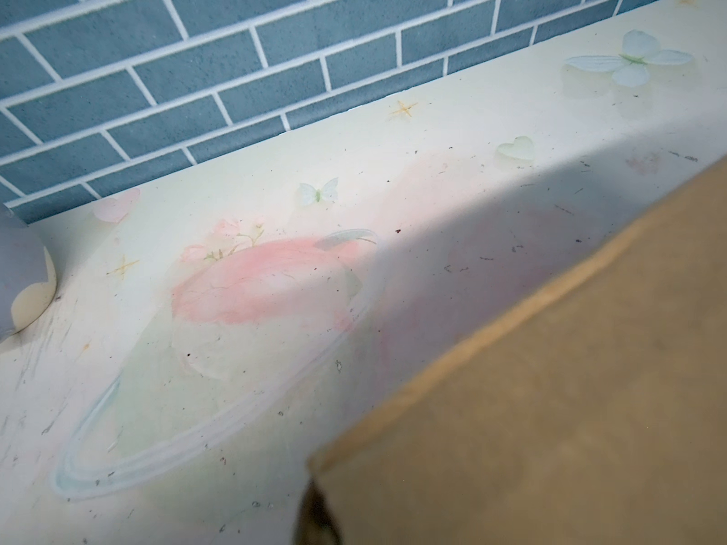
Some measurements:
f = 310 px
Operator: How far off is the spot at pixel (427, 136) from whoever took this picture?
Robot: About 33.8 cm
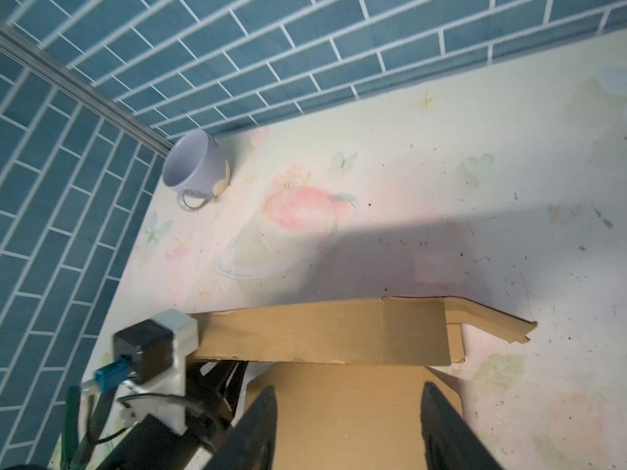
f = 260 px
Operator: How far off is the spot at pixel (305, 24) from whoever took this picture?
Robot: About 41.3 cm
